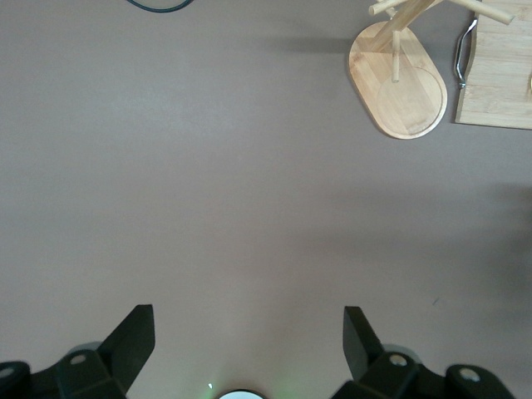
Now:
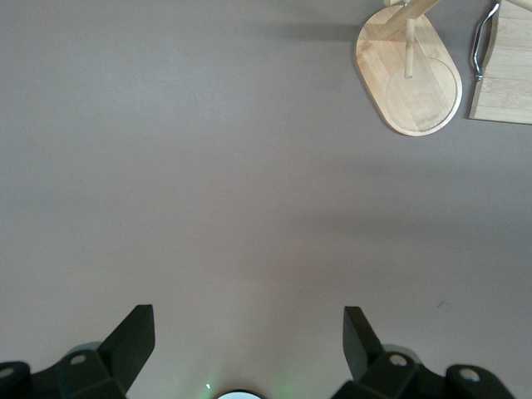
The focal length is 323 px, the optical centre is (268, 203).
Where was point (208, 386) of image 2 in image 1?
[210, 385]
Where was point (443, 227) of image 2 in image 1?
[435, 225]
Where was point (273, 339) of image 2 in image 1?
[274, 337]
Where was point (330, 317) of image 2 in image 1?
[329, 315]
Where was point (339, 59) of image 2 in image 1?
[334, 69]
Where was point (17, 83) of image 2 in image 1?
[37, 92]
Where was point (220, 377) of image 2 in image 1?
[222, 377]
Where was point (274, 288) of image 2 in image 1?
[275, 286]
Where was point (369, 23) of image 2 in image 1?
[360, 37]
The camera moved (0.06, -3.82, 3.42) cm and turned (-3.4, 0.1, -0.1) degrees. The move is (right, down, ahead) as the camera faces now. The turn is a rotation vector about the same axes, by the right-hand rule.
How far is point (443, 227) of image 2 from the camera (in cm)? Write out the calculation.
Same point in image 1: (435, 225)
Lens distortion: small
With the camera's turn undone = (435, 225) rotated by (3.4, -0.1, 0.1) degrees = (434, 206)
Shift in y = 206 - 227 = -21 px
Pixels from centre = 206 - 203 = 3 px
Depth = (focal length * move down - pixels from centre * move ahead) / shift = (323 * (-3.82) - 3 * 3.42) / (-21) = (-1233.86 - 10.26) / (-21) = -1244.12 / (-21) = 59.2 cm
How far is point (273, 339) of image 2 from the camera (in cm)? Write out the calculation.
Same point in image 1: (274, 337)
Lens distortion: small
With the camera's turn undone = (274, 337) rotated by (3.4, -0.1, 0.1) degrees = (273, 315)
Shift in y = 315 - 339 = -24 px
Pixels from centre = 315 - 203 = 112 px
Depth = (focal length * move down - pixels from centre * move ahead) / shift = (323 * (-3.82) - 112 * 3.42) / (-24) = (-1233.86 - 383.04) / (-24) = -1616.9 / (-24) = 67.4 cm
